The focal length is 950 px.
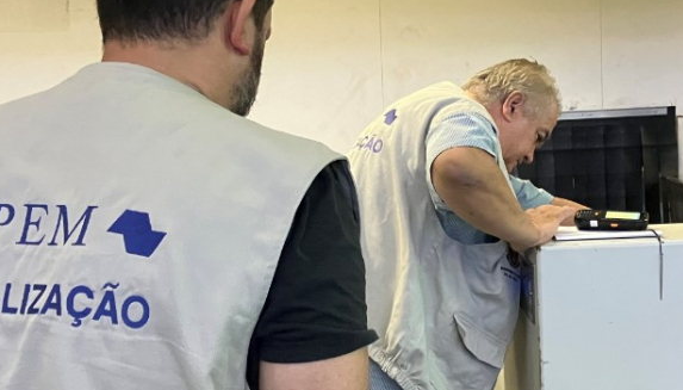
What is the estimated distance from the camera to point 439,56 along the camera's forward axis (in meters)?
5.42

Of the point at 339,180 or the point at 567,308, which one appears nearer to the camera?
the point at 339,180

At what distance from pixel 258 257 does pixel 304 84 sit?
4673 mm

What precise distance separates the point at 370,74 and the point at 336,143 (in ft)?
1.46

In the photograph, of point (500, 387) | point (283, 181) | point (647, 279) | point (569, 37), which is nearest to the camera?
point (283, 181)

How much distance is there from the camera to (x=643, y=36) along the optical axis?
17.7ft

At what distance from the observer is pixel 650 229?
1848 mm

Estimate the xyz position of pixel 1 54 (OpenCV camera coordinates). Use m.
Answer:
(-1.87, -0.79, 5.51)

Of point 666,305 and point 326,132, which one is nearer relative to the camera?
point 666,305

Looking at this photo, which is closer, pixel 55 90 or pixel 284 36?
pixel 55 90

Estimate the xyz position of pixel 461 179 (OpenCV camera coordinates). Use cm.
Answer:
(22, -3, 173)

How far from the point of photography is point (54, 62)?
5.52m

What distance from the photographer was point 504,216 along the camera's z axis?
1.74m

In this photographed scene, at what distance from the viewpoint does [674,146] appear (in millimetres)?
5395

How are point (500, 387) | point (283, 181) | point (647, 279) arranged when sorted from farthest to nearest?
point (500, 387)
point (647, 279)
point (283, 181)

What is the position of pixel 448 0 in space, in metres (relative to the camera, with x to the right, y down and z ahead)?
(0.62, -1.12, 5.39)

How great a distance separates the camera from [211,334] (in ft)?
2.83

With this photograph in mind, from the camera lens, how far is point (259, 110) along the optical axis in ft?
18.1

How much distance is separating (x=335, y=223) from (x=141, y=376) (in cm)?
22

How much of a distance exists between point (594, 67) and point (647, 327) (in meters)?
3.86

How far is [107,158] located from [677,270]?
124 cm

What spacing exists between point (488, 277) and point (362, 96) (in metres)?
3.65

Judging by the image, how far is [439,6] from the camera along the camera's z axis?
17.7 ft
